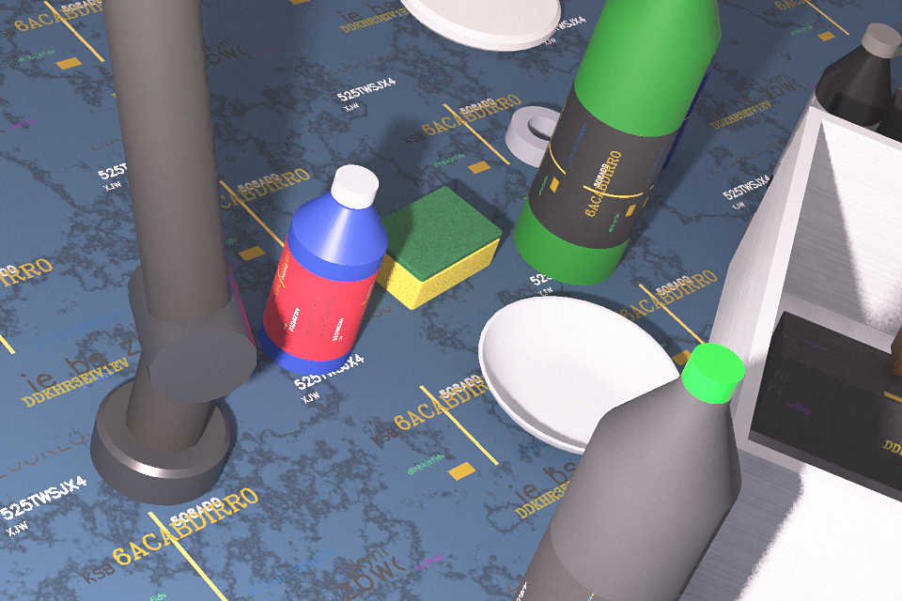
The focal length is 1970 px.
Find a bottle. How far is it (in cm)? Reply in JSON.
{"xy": [325, 276], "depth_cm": 133.8}
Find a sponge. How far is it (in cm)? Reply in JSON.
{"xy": [434, 246], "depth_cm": 148.5}
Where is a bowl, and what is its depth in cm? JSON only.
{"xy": [567, 366], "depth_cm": 147.8}
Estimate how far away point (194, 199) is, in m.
1.114
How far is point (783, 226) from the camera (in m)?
1.397
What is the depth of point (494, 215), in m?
1.591
